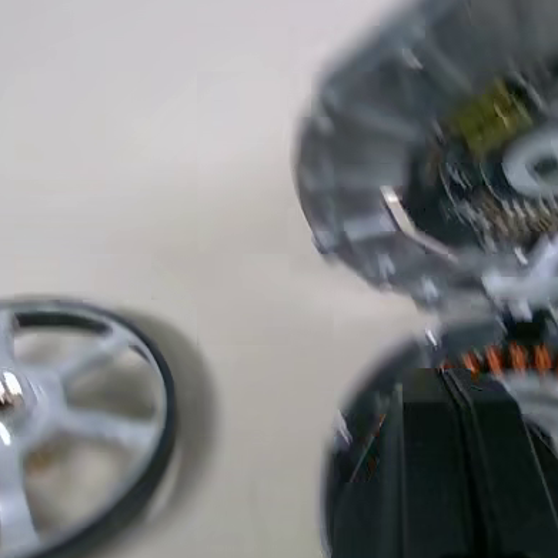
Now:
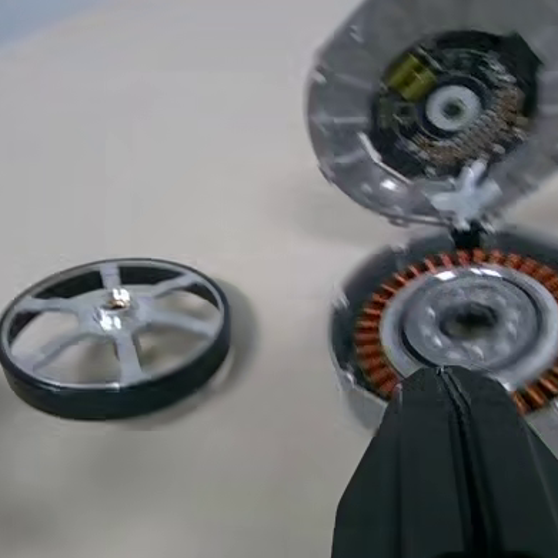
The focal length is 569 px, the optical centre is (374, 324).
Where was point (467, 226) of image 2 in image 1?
[529, 313]
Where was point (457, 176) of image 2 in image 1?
[529, 250]
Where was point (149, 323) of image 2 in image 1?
[51, 431]
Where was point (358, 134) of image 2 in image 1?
[384, 194]
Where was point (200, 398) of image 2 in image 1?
[130, 533]
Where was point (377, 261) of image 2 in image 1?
[395, 362]
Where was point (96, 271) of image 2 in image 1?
out of view
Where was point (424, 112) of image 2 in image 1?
[498, 165]
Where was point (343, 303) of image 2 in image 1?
[344, 438]
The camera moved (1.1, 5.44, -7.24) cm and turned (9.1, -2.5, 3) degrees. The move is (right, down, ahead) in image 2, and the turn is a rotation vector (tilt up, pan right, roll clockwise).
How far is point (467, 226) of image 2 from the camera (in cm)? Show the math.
Same point in image 1: (529, 313)
Lens distortion: small
Corrected for the turn = (529, 313) rotated by (-9.1, 2.5, -3) degrees = (559, 395)
Shift in y = 395 - 226 = 169 px
Pixels from centre = 395 - 324 = 71 px
Depth = (focal length × move down - pixels from centre × move ahead) / shift = (569 × 5.44 - 71 × (-7.24)) / 169 = (3095.36 - (-514.04)) / 169 = 3609.4 / 169 = 21.4 cm
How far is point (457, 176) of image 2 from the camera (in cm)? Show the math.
Same point in image 1: (529, 250)
Lens distortion: small
Corrected for the turn = (529, 250) rotated by (-9.1, 2.5, -3) degrees = (553, 332)
Shift in y = 332 - 176 = 156 px
Pixels from centre = 332 - 324 = 8 px
Depth = (focal length × move down - pixels from centre × move ahead) / shift = (569 × 5.44 - 8 × (-7.24)) / 156 = (3095.36 - (-57.92)) / 156 = 3153.28 / 156 = 20.2 cm
